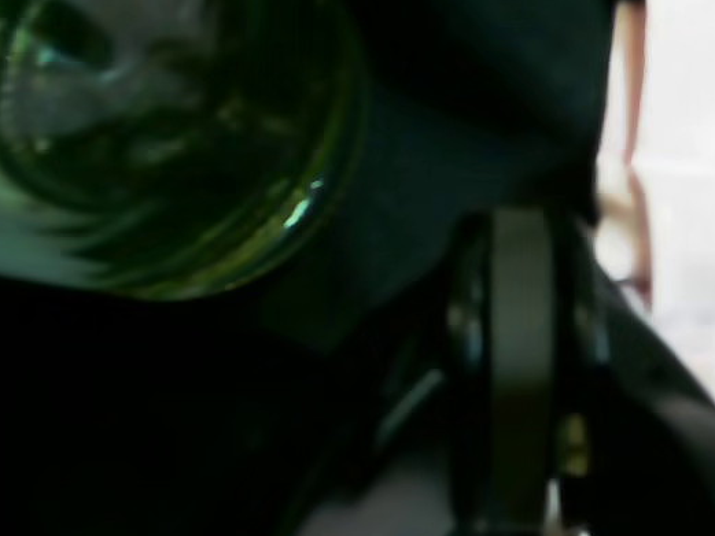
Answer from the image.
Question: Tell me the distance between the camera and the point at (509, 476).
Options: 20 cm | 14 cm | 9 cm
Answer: 9 cm

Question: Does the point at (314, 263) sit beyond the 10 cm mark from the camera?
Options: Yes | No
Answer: Yes

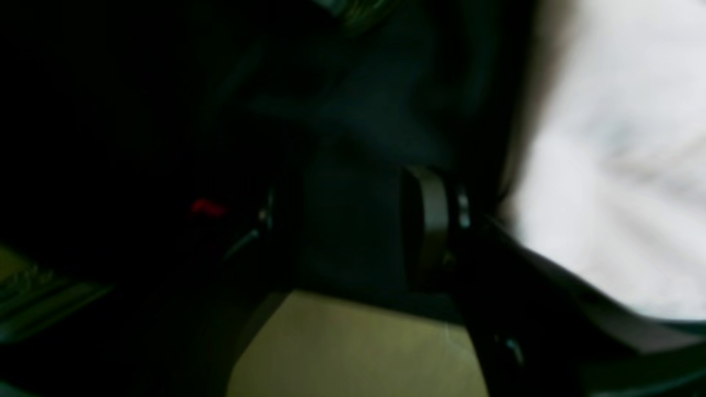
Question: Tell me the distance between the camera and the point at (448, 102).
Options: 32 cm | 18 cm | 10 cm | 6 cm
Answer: 18 cm

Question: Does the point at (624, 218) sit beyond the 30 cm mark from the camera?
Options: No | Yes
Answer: No

